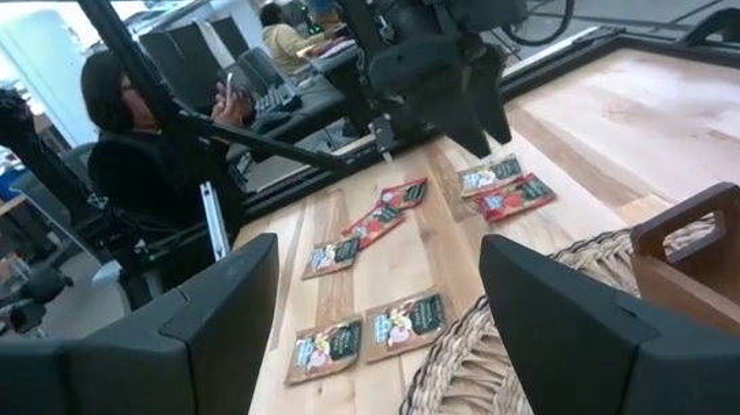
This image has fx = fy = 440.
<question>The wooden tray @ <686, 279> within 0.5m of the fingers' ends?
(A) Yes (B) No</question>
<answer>A</answer>
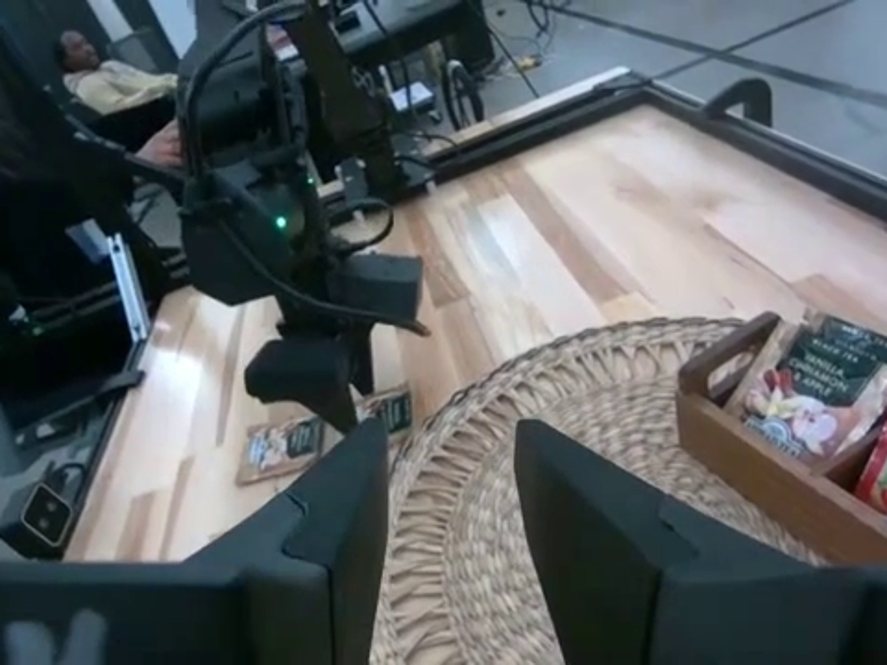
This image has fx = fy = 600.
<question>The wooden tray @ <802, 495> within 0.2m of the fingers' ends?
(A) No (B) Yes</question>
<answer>A</answer>
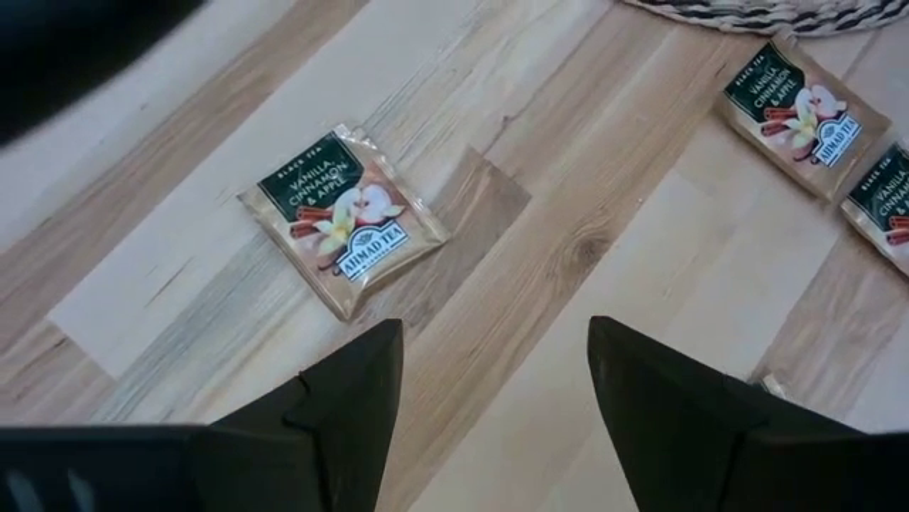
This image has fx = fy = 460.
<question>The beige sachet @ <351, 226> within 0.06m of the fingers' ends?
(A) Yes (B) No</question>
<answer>B</answer>
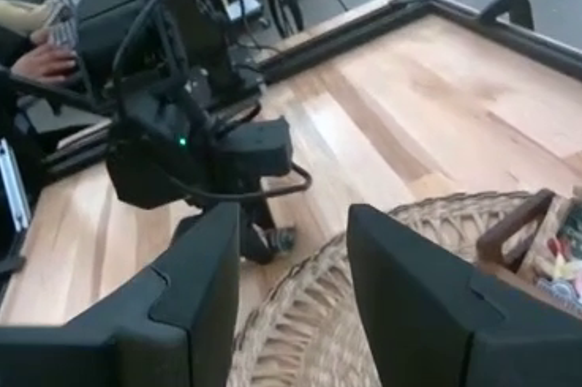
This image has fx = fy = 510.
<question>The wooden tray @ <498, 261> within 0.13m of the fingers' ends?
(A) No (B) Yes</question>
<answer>A</answer>
